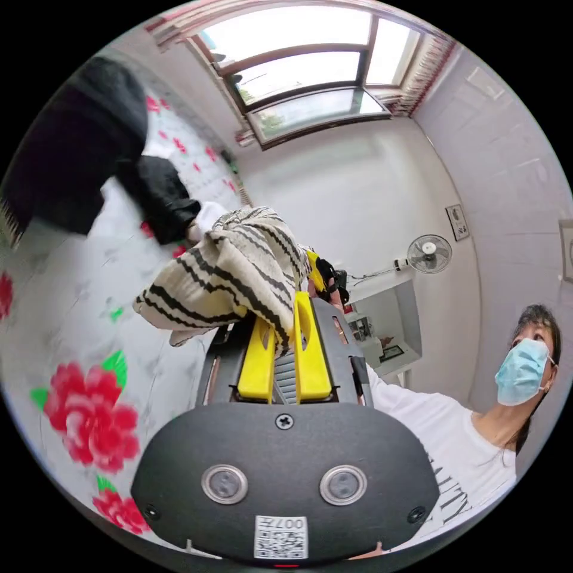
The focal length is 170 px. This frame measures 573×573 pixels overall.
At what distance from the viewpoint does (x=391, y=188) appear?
3.979 feet

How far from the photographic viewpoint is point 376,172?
120.0 cm

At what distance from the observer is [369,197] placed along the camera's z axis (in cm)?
124.5

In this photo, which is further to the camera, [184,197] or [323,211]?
[323,211]

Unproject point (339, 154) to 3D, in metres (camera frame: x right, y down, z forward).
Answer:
(0.480, -1.271, 1.213)

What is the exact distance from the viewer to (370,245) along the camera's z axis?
1.329 metres

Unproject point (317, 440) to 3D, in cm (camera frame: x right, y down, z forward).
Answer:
(0.9, 4.7, 4.0)

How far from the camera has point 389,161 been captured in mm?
1186

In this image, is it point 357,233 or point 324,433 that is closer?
point 324,433

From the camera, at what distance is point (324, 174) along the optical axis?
1264 millimetres

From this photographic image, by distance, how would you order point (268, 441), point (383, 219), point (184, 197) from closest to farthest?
point (268, 441) → point (184, 197) → point (383, 219)

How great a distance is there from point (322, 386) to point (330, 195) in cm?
154.5

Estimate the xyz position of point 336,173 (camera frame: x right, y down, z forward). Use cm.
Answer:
(42.8, -104.1, 124.9)

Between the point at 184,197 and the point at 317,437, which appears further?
the point at 184,197

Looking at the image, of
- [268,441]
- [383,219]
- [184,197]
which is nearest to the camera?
[268,441]

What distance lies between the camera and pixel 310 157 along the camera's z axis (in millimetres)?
1254

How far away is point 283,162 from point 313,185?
37.3 centimetres

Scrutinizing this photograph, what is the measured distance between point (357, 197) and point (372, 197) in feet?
0.451

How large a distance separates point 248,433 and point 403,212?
179.3 cm

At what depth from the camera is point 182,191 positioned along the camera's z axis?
0.403 metres

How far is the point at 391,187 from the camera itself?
1.211m

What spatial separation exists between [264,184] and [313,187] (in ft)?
1.452

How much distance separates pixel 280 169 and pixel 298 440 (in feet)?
5.622
